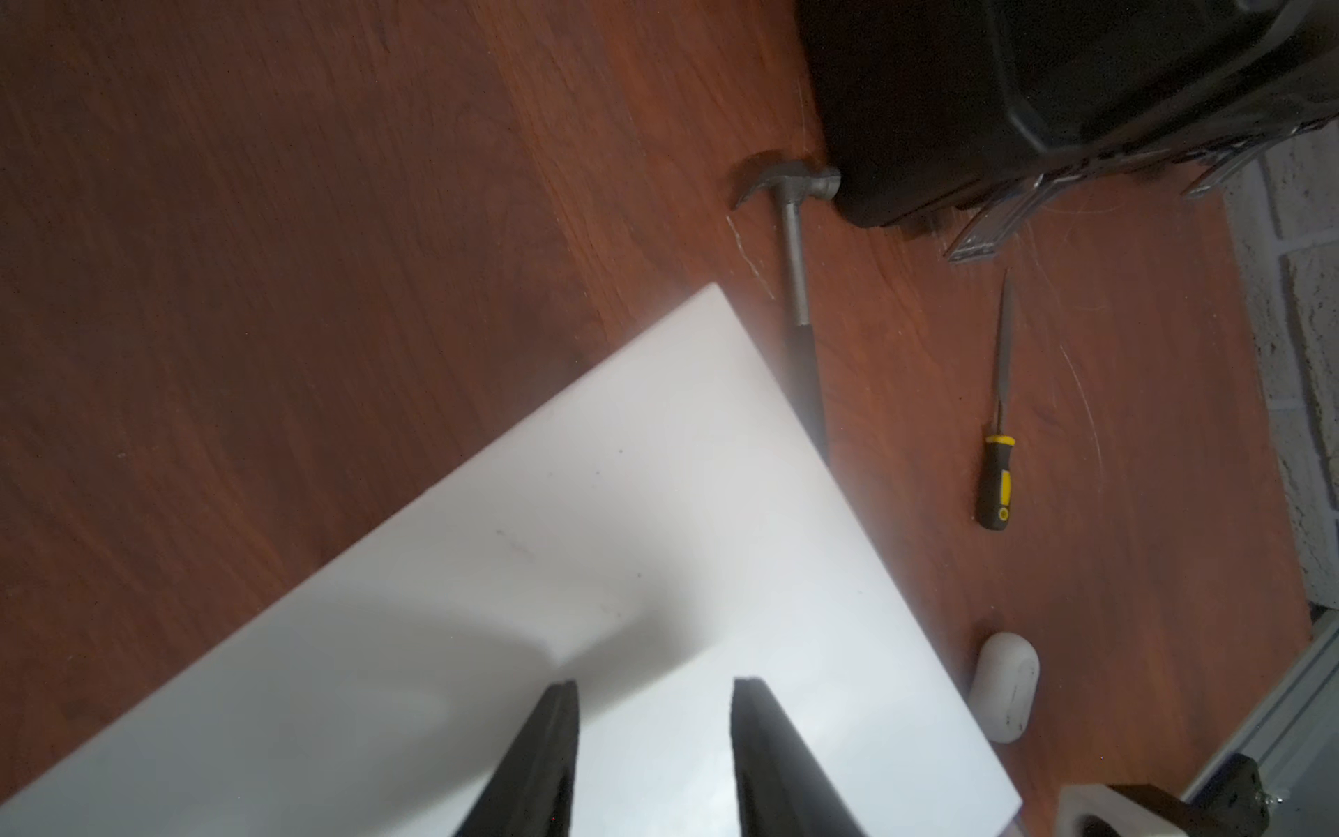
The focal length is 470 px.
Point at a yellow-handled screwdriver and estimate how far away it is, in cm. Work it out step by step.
Position in the image: (997, 483)
Edges: (991, 529), (1012, 299)
Apparent size = √((1012 - 991)² + (529 - 299)²) = 231 px
True size ≈ 15.4 cm
Distance = focal length · true size / apparent size = 470 · 15.4 / 231 = 31.3 cm
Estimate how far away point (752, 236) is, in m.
0.27
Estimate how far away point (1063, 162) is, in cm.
20.0
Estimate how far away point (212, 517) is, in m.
0.19
